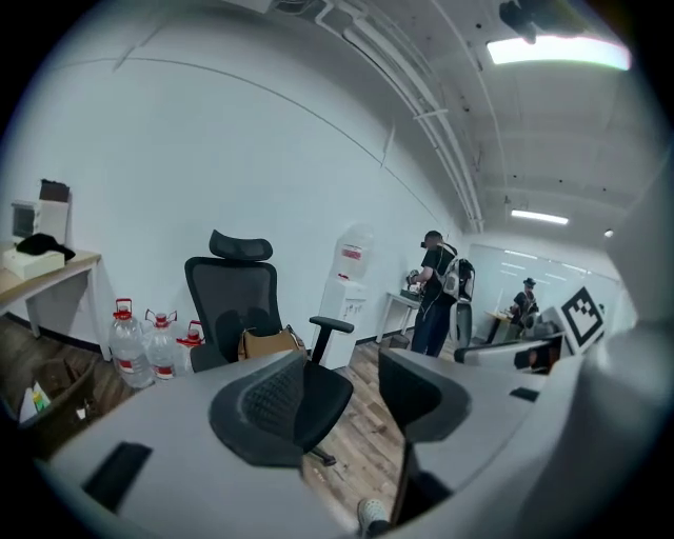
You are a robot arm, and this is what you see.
So how far away from us is the surface at (474, 254) in this picture? 3.74 meters
please estimate depth for the surface at (337, 151) 1.22 meters
i need the depth for the bag at (270, 342) 0.73 meters
